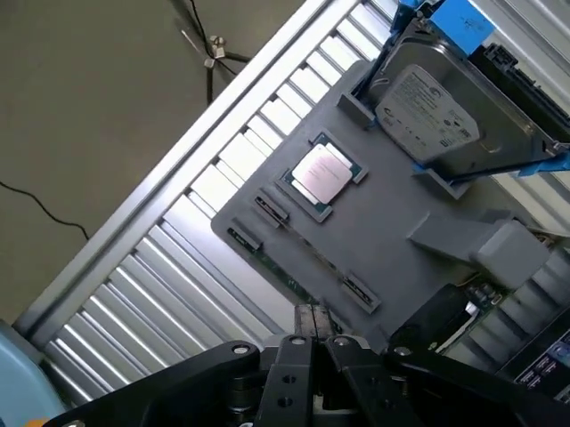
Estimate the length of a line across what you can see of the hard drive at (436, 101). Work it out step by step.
Physical size ≈ 10.1 cm
Edge pixels: (384, 64), (523, 165)
Size in the image = √((523 - 384)² + (165 - 64)²) = 172 px
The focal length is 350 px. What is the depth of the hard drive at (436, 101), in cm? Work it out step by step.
Depth = focal length · physical size / size in the image = 350 · 10.1 / 172 = 20.6 cm
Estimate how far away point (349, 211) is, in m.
0.32
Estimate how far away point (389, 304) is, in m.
0.32
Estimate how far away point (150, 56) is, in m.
1.13
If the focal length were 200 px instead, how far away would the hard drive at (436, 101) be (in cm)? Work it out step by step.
Depth = focal length · physical size / size in the image = 200 · 10.1 / 172 = 11.7 cm
